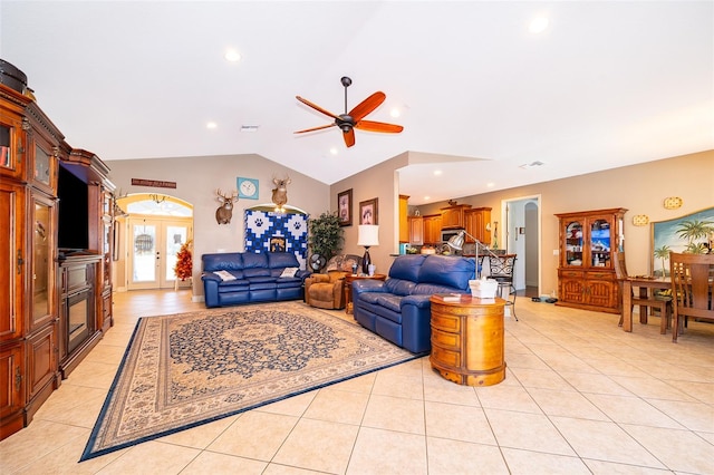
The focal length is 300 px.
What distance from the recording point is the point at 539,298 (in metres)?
6.20

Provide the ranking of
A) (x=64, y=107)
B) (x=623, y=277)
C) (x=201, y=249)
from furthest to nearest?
(x=201, y=249) → (x=623, y=277) → (x=64, y=107)

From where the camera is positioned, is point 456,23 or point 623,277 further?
point 623,277

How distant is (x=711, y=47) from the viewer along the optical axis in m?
2.44

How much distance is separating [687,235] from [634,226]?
0.68 meters

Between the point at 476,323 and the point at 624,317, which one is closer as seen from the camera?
the point at 476,323

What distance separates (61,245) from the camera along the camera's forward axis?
2832mm

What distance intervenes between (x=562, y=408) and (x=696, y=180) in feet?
16.0

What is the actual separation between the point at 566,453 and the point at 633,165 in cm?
559

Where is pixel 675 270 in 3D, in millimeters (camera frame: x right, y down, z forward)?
(3643, 376, 3486)

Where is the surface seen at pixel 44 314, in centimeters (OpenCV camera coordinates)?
(-227, 56, 221)

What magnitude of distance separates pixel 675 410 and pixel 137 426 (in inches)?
138

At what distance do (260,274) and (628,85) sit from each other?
6.01 m

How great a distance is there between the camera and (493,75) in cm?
306

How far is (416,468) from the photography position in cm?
153

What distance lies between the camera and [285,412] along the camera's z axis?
2055 millimetres

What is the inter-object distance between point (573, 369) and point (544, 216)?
447cm

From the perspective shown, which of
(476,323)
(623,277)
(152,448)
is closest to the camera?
(152,448)

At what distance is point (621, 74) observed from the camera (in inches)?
111

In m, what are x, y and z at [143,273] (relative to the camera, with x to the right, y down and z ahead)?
(-5.67, 0.96, 8.09)

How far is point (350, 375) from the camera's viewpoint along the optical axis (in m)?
2.62

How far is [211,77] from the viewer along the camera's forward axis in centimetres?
336

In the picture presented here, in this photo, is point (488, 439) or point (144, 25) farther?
point (144, 25)
